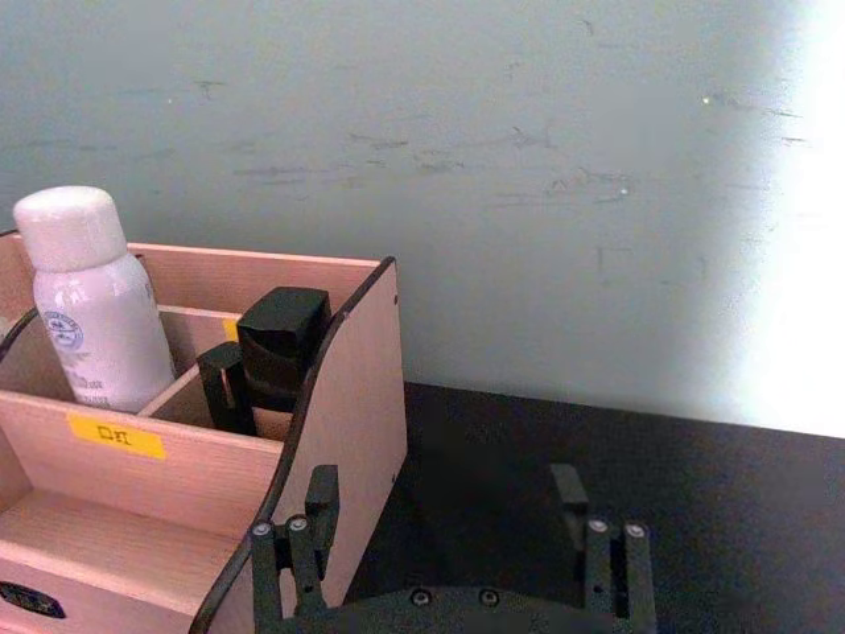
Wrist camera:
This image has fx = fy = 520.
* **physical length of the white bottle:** 0.100m.
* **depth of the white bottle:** 0.213m.
